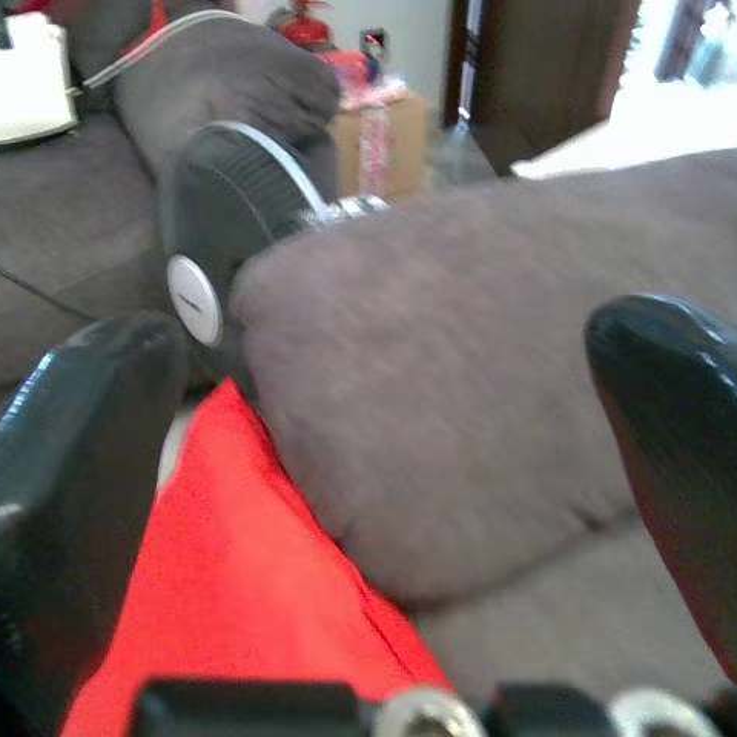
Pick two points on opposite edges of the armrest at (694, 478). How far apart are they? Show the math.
Physical size ≈ 4.1 cm
Edges: (694, 307), (694, 618)
Size in the image = 618 − 307 = 311 px
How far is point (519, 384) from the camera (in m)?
0.365
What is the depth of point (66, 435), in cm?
6.4
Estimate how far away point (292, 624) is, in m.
0.329
